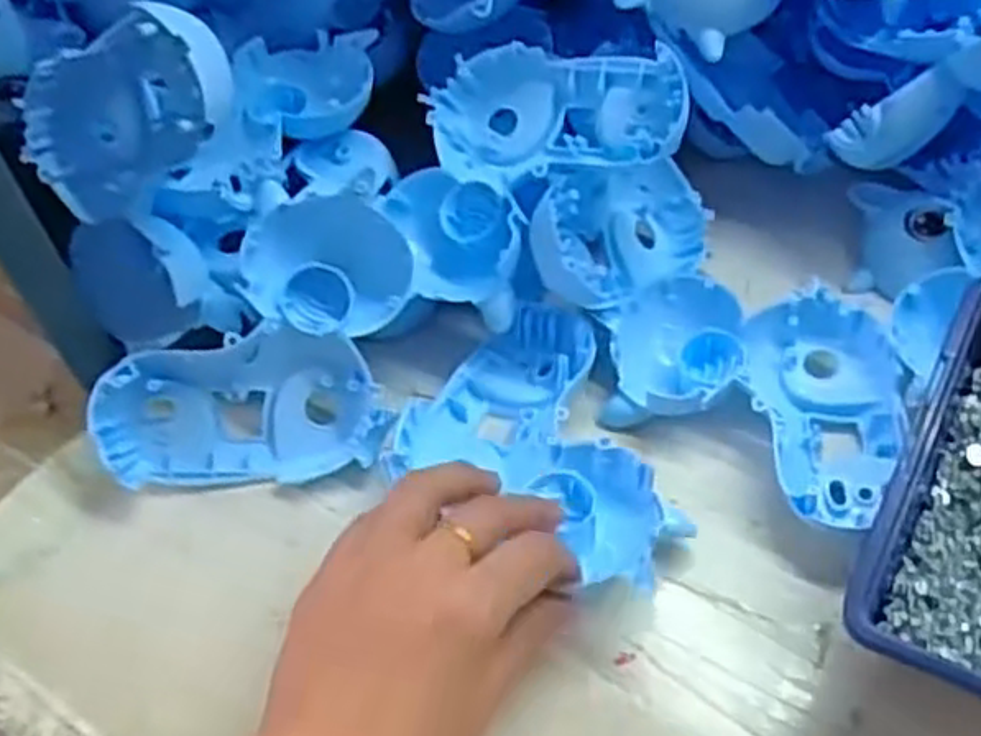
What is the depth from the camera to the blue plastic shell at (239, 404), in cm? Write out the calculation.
Opposite edges: (94, 446), (373, 378)
Real span across the line of sight ~ 12.6 cm
Span in the image = sqrt((373 - 94)**2 + (446 - 378)**2) = 287 px
Focal length ~ 1020 px
Distance from the camera = focal length * real span / span in the image = 1020 * 12.6 / 287 = 44.8 cm
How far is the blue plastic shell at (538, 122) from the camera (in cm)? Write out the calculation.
Opposite edges: (430, 127), (686, 83)
Real span across the line of sight ~ 12.0 cm
Span in the image = sqrt((686 - 430)**2 + (127 - 83)**2) = 260 px
Distance from the camera = focal length * real span / span in the image = 1020 * 12.0 / 260 = 47.1 cm
